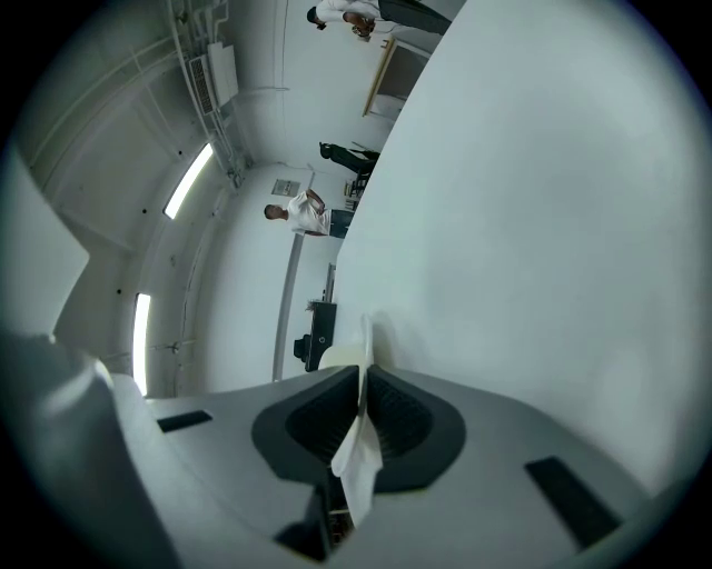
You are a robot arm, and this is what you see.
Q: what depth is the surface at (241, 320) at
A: About 2445 mm from the camera.
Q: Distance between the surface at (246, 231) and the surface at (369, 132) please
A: Close to 2944 mm.
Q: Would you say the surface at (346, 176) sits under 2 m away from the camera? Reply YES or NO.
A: NO
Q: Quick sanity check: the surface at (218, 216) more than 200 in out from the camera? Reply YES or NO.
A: NO
